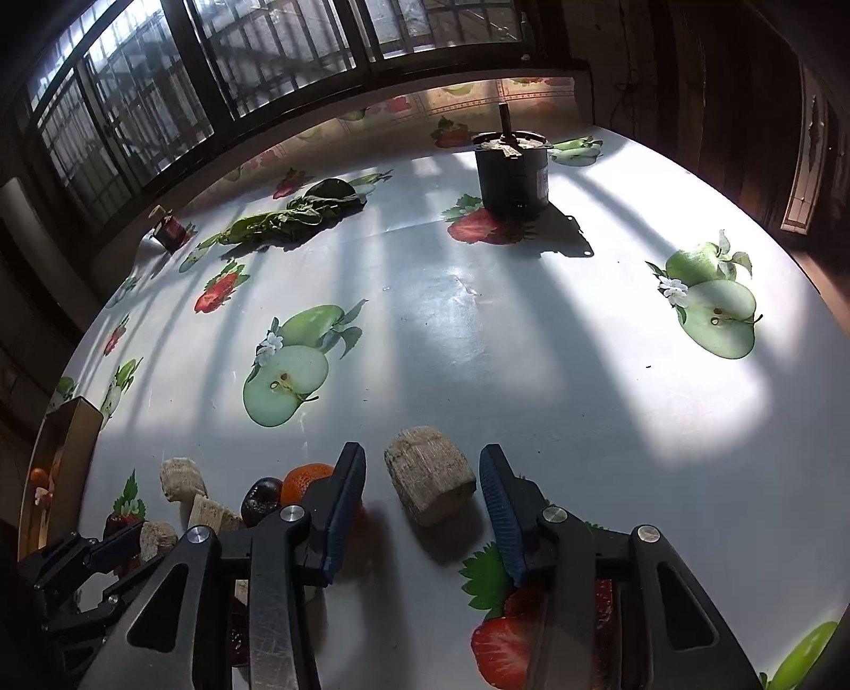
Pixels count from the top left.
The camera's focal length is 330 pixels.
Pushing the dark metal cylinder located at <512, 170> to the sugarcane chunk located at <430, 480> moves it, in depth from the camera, closer
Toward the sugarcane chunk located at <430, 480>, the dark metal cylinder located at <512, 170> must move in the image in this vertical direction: down.
